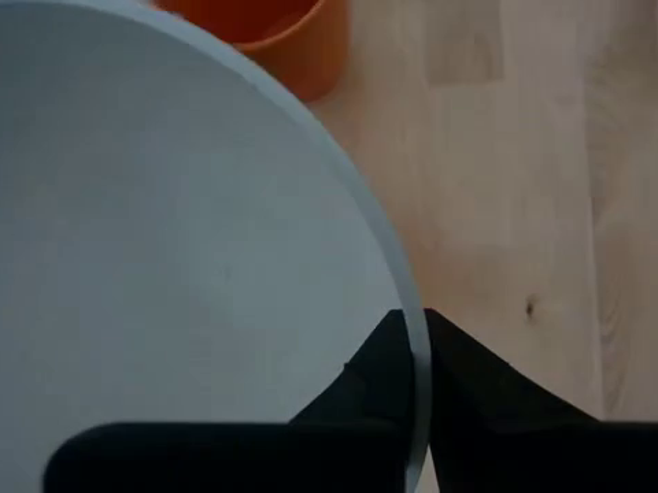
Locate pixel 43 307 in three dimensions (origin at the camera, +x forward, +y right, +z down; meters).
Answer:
(0.136, -0.083, 0.018)

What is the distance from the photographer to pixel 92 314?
0.136 metres

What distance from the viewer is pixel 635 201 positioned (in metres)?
0.221

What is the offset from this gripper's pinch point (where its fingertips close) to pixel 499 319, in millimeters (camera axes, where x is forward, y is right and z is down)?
(128, 74, 20)

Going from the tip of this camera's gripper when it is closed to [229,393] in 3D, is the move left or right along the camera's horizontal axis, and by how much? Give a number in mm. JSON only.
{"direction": "left", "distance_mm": 48}

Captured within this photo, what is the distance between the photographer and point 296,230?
11.3cm

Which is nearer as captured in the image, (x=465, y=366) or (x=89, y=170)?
(x=465, y=366)

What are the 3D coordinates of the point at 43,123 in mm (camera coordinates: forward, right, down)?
(119, -72, -31)

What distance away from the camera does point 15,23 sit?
0.103m

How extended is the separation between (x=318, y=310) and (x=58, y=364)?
0.083m

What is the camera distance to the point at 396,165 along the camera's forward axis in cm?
24.2

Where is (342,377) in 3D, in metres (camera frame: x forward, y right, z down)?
(0.070, 0.002, 0.021)

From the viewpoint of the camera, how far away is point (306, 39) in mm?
167

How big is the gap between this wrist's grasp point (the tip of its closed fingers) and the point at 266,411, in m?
0.049

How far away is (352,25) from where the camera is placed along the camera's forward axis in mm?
243

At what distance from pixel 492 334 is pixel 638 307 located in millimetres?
79

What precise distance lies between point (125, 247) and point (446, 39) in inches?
7.66

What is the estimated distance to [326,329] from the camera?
4.58 inches

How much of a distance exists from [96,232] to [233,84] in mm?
63

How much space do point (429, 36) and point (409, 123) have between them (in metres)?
0.048

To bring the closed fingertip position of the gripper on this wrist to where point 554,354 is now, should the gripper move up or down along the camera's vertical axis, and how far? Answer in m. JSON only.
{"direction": "down", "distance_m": 0.039}

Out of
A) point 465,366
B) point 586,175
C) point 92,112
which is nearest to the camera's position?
point 465,366

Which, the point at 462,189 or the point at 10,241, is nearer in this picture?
the point at 10,241

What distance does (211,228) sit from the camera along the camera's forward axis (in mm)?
124

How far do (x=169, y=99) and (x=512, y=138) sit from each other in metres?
0.184

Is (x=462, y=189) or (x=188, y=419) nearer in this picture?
(x=188, y=419)

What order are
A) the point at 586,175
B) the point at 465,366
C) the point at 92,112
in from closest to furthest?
the point at 465,366, the point at 92,112, the point at 586,175
